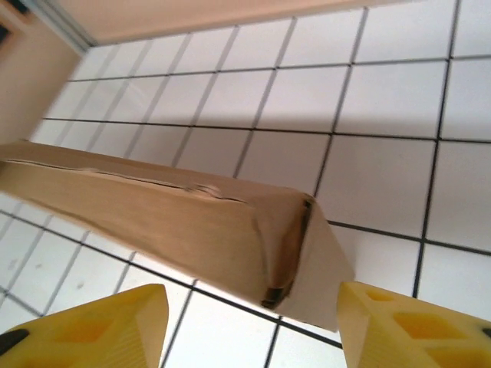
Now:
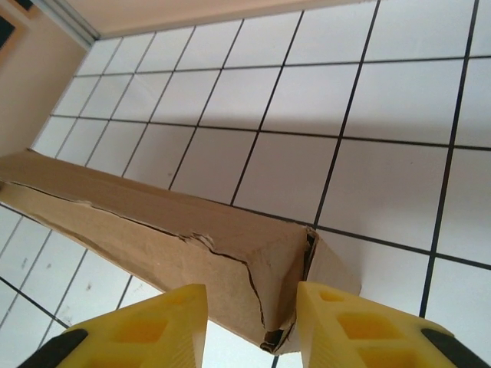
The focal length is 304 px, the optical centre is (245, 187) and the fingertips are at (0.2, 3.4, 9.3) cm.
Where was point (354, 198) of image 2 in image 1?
[346, 191]
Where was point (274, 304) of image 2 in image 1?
[273, 261]
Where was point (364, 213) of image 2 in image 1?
[355, 204]
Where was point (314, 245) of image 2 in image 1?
[312, 210]
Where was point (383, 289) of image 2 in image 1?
[376, 275]
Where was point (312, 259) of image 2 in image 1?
[309, 222]
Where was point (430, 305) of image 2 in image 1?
[423, 289]
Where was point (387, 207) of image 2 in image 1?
[377, 197]
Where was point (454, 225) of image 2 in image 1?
[443, 213]
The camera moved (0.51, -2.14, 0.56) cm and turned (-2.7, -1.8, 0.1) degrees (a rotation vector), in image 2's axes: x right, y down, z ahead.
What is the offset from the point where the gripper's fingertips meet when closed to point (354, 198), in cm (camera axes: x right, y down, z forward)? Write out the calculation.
Match in image 1: (346, 191)
Lens distortion: small
Corrected for the turn = (346, 191) rotated by (2.7, 1.8, -0.1) degrees = (357, 176)
Parallax in y = 176 - 198 = -22 px
Pixels from centre = 176 - 187 = -11 px
Depth = (focal length × move down - pixels from centre × move ahead) / parallax = (304 × (-2.14) - (-11) × 0.56) / (-22) = (-650.56 - (-6.16)) / (-22) = -644.4 / (-22) = 29.3 cm
Right of the camera = (x - centre x) × depth / focal length = (354 - 245) × 29.3 / 304 = 10.5 cm
Down from the camera = (y - centre y) × depth / focal length = (198 - 187) × 29.3 / 304 = 1.1 cm
From the fingertips = (right, down, depth) - fingertips = (10.5, 1.1, 29.3) - (0.2, 3.4, 9.3) = (10.3, -2.3, 20.0) cm
Would the fingertips close on that exact spot? no
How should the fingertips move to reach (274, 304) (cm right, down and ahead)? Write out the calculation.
Match in image 1: (273, 261)
Lens distortion: small
Corrected for the turn = (273, 261) rotated by (2.7, 1.8, -0.1) degrees = (282, 246)
Parallax in y = 246 - 304 = -58 px
Pixels from centre = 246 - 187 = 59 px
Depth = (focal length × move down - pixels from centre × move ahead) / parallax = (304 × (-2.14) - 59 × 0.56) / (-58) = (-650.56 - 33.04) / (-58) = -683.6 / (-58) = 11.8 cm
Right of the camera = (x - centre x) × depth / focal length = (274 - 245) × 11.8 / 304 = 1.1 cm
Down from the camera = (y - centre y) × depth / focal length = (304 - 187) × 11.8 / 304 = 4.5 cm
From the fingertips = (right, down, depth) - fingertips = (1.1, 4.5, 11.8) - (0.2, 3.4, 9.3) = (0.9, 1.1, 2.5) cm
Would the fingertips close on that exact spot? no
